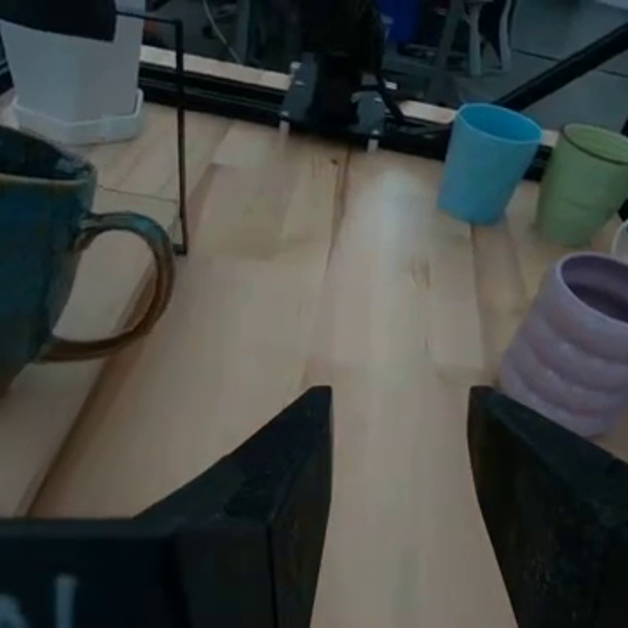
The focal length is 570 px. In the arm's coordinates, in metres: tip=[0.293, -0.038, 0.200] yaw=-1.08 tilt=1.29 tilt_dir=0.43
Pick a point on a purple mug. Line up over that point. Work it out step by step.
Purple mug: pixel (600, 325)
Where the gripper would land: below the image
Gap right in the image ≈ 0.153 m
Gap up in the image ≈ 0.186 m
Image right, in the arm's axes = (cos(yaw), sin(yaw)) = (cos(-1.08), sin(-1.08)) = (0.471, -0.882)
Image up, in the arm's axes = (-sin(yaw), cos(yaw)) = (0.882, 0.471)
Move = gap right × image right + gap up × image up = 0.153 × (0.471, -0.882) + 0.186 × (0.882, 0.471) = (0.236, -0.047) m
New position = tip + move = (0.293, -0.038) + (0.236, -0.047) = (0.529, -0.085) m
Distance to move = √(0.236² + (-0.047)²) = 0.241 m
Already lined up (within 0.02 m)? 0.241 ≥ 0.02, so no
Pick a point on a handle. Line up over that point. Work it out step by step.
Handle: pixel (65, 349)
Where the gripper would land: below the image
Gap right in the image ≈ -0.127 m
Gap up in the image ≈ 0.127 m
Image right, in the arm's axes = (cos(yaw), sin(yaw)) = (cos(-1.08), sin(-1.08)) = (0.471, -0.882)
Image up, in the arm's axes = (-sin(yaw), cos(yaw)) = (0.882, 0.471)
Move = gap right × image right + gap up × image up = -0.127 × (0.471, -0.882) + 0.127 × (0.882, 0.471) = (0.052, 0.172) m
New position = tip + move = (0.293, -0.038) + (0.052, 0.172) = (0.345, 0.134) m
Distance to move = √(0.052² + 0.172²) = 0.180 m
Already lined up (within 0.02 m)? 0.180 ≥ 0.02, so no
